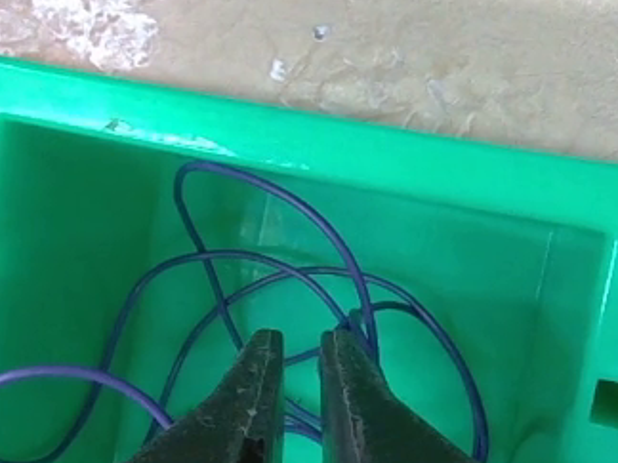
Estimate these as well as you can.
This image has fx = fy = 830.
Compared to pixel (468,191), how much farther from the lens is pixel (193,370)? Answer in a sentence.
=> My estimate is 9 cm.
At what distance from the camera does pixel (25,399) appear? Answer in a sentence.
=> That's 16 cm.
Tell me: pixel (115,292) or pixel (191,439), which is nearer the camera? Tell me briefly.
=> Pixel (191,439), I think.
Work out how far pixel (390,42) is from the camera's viewpoint. Tell me briefly.
=> Looks like 21 cm.
what depth is pixel (197,223) at
Tell me briefly.
=> Estimated at 21 cm.
If you stretched a string from pixel (191,439) straight to pixel (115,292), how long would it be? Tell me briefly.
=> Around 10 cm, point to point.
